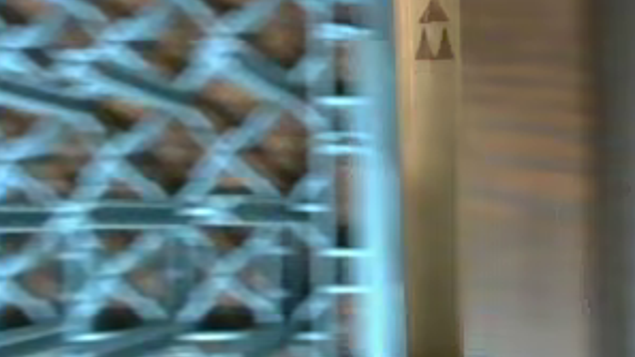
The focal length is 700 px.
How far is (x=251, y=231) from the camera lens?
1.030 feet

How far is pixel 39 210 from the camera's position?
33.9cm

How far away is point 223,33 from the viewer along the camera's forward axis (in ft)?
1.054

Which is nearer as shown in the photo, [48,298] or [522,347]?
[522,347]

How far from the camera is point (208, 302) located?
31.7 centimetres

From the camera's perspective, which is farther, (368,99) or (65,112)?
(65,112)

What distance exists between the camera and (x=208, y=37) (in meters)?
0.327

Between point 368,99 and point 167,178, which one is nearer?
point 368,99

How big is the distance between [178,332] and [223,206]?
0.192 feet

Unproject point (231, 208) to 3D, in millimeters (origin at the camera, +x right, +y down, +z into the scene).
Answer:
(-37, 13, 317)

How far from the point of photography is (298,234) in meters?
0.309

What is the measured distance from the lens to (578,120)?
0.968ft

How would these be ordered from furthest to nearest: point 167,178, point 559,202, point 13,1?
1. point 13,1
2. point 167,178
3. point 559,202

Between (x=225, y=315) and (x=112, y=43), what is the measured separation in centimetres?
13.5

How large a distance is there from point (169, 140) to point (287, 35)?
0.072m

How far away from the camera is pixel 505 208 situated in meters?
0.301

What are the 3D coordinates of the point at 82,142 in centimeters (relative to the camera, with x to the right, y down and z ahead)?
(-10.7, -1.7, 33.8)

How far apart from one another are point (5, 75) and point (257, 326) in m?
0.168

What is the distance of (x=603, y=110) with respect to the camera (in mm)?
289

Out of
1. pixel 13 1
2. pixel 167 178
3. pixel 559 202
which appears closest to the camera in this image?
pixel 559 202

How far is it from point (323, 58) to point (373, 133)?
0.135ft

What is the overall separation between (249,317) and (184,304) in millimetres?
30

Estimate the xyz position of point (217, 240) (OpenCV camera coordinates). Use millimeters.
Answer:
(-43, 27, 317)
